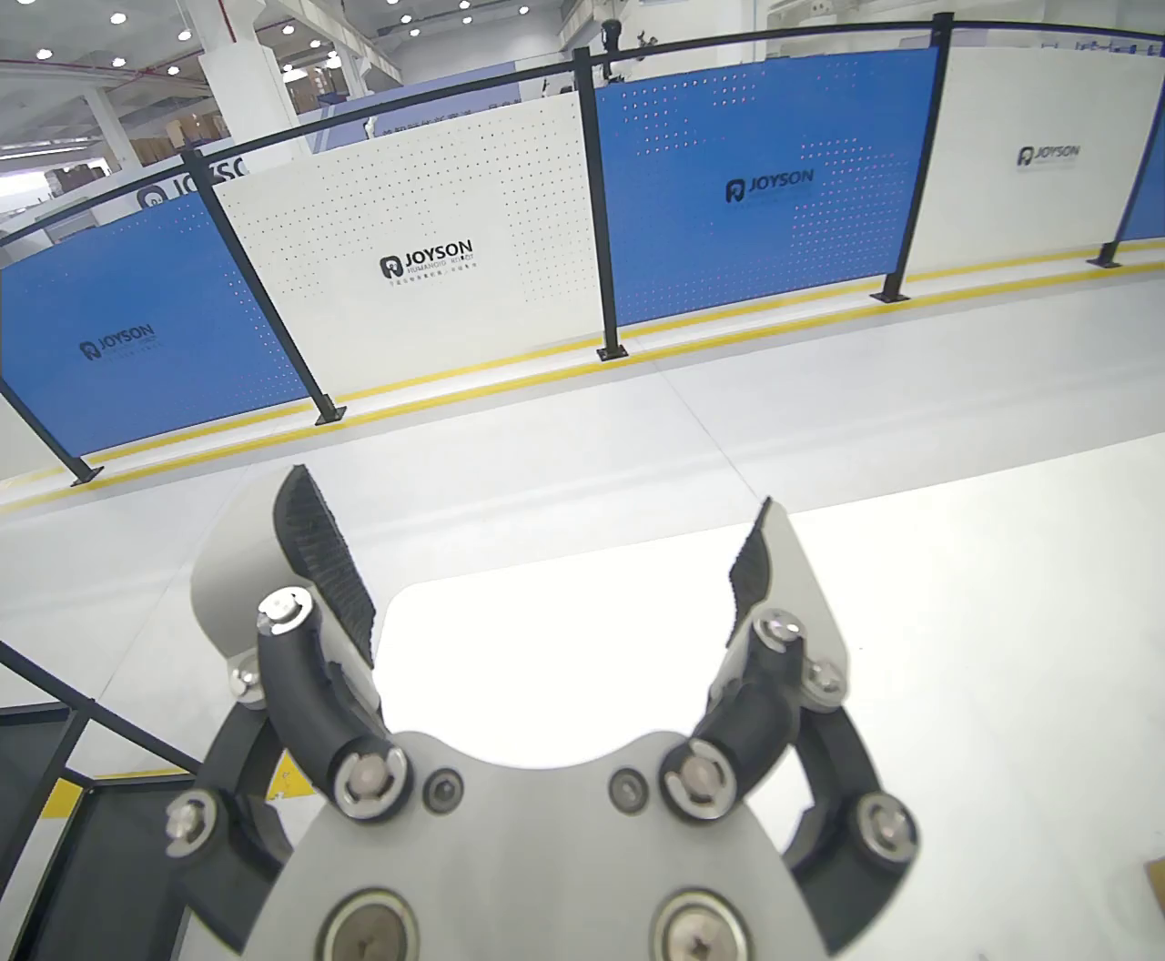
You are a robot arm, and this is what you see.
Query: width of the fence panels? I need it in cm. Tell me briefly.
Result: That'd be about 91 cm.
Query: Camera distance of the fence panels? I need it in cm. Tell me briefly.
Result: About 191 cm from the camera.
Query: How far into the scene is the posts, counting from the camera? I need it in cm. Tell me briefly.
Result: Its depth is about 180 cm.
